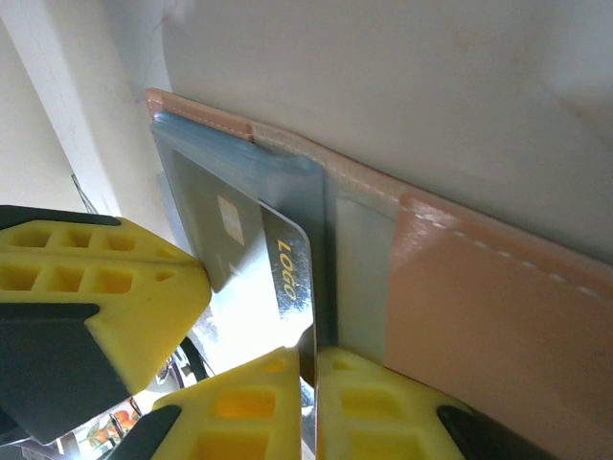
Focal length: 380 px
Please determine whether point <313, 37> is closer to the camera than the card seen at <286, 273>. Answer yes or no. Yes
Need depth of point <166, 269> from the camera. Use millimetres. 120 millimetres
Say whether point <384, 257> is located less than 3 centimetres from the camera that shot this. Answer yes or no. No
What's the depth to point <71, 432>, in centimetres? 12.8 centimetres
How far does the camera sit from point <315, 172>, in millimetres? 71 millimetres
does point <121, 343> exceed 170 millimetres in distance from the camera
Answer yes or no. No
